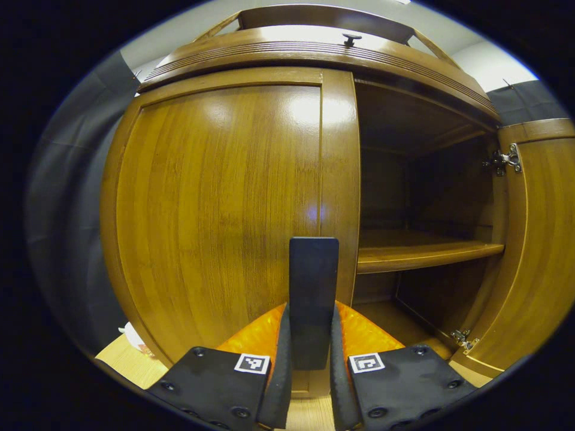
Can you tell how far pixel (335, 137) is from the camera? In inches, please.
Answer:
Roughly 5.8 inches from the viewpoint.
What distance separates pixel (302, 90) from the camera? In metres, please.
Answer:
Close to 0.147 metres.
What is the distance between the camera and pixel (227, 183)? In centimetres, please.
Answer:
Roughly 15.5 centimetres.
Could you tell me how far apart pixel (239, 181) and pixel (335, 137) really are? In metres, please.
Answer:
They're about 0.092 metres apart.
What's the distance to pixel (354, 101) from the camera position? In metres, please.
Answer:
About 0.146 metres from the camera.
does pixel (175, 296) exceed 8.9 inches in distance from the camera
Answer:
No
